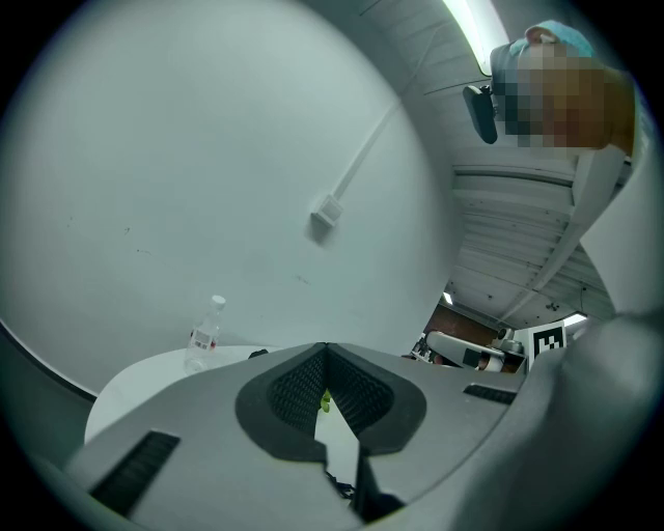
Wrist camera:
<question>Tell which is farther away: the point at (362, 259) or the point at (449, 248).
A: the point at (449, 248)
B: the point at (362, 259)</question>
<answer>A</answer>
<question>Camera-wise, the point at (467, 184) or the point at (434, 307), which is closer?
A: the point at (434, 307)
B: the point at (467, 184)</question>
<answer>B</answer>
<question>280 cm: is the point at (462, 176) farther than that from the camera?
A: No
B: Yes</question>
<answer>A</answer>
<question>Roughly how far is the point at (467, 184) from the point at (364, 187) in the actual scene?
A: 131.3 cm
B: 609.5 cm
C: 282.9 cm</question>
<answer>A</answer>
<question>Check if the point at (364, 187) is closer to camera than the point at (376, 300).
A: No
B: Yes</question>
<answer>B</answer>
